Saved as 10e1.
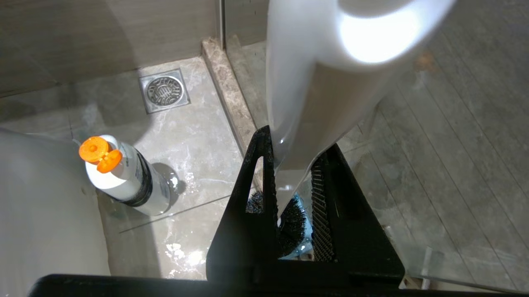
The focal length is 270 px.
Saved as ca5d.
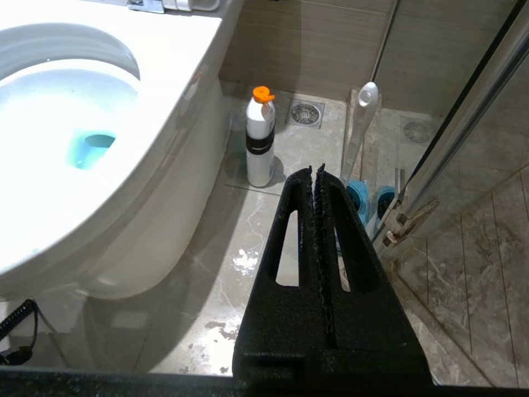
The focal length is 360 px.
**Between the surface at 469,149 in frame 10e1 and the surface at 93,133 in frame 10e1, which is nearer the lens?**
The surface at 93,133 in frame 10e1

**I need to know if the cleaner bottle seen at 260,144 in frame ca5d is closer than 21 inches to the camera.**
No

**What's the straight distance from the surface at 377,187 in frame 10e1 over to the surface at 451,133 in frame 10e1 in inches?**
~11.0 inches

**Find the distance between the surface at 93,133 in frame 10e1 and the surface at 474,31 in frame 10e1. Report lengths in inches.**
~44.6 inches

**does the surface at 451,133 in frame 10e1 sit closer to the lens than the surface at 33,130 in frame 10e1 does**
No

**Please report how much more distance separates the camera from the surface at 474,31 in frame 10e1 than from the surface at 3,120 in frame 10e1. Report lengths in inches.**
~11.6 inches

